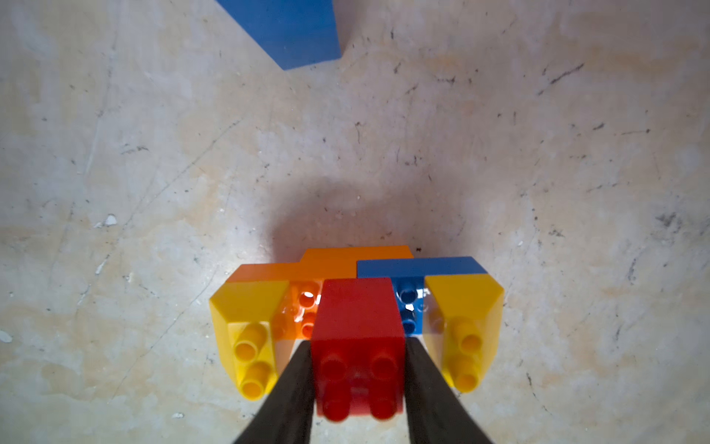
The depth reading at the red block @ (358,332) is 8.2cm.
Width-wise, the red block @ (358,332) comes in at 3.0cm.
